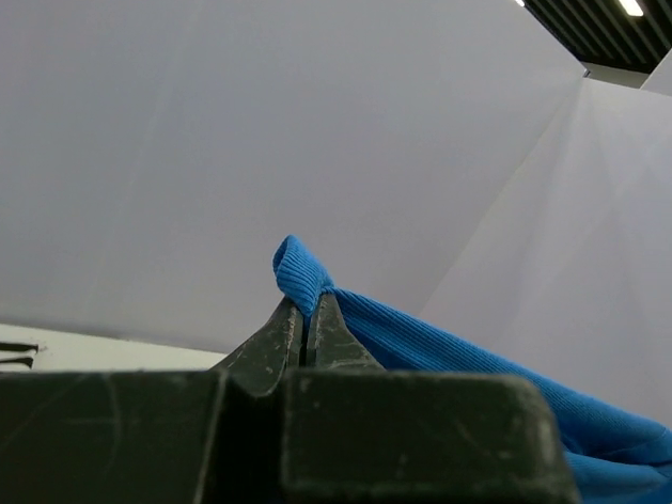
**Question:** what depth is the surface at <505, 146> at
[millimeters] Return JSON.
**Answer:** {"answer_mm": 1015}

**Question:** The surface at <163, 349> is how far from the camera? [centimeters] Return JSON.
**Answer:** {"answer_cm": 90.2}

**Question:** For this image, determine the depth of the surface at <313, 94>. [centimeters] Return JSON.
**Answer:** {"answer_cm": 77.7}

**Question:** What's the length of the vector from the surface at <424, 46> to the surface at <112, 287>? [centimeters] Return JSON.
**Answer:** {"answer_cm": 77.1}

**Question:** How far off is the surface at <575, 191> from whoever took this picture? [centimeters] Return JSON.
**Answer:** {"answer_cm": 93.6}

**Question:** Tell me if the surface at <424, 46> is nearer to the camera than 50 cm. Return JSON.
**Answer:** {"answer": false}

